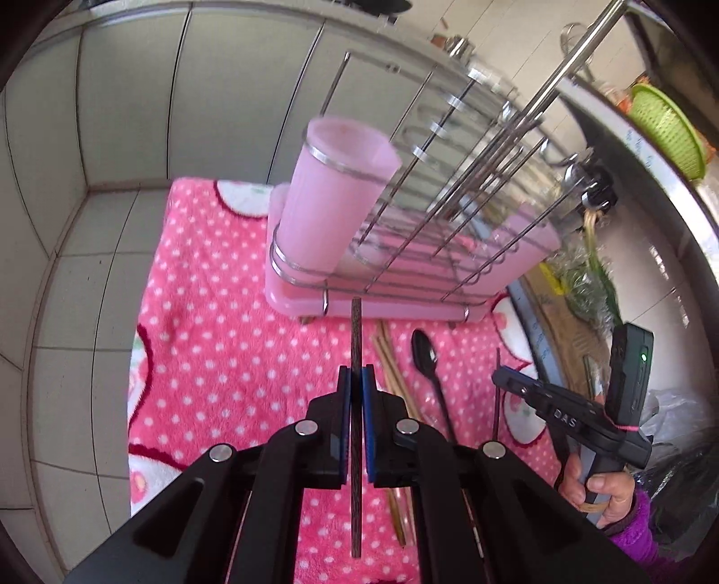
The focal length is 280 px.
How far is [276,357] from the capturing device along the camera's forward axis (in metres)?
0.232

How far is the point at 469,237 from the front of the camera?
46.6 centimetres

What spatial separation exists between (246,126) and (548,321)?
3.258ft

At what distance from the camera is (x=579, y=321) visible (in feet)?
1.592

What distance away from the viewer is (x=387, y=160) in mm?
153

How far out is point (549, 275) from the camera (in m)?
0.539

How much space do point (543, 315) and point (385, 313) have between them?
360 millimetres

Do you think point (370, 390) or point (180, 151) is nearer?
point (370, 390)

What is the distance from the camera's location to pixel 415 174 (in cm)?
107.5

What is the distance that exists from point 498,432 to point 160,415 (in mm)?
357

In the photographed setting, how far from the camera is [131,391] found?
0.509 feet

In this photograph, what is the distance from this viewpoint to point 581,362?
1.346 ft

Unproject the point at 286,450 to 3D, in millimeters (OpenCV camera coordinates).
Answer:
(-19, 39, 65)

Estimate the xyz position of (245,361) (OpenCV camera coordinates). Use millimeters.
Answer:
(-94, 48, 217)

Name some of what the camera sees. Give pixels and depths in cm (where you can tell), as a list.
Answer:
- dark chopstick (355, 332)
- pink utensil cup (337, 198): 15.9 cm
- wire dish rack (405, 278)

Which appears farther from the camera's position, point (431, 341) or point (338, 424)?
point (431, 341)

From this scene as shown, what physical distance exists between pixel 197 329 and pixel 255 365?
60 millimetres

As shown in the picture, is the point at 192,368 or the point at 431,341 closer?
the point at 192,368
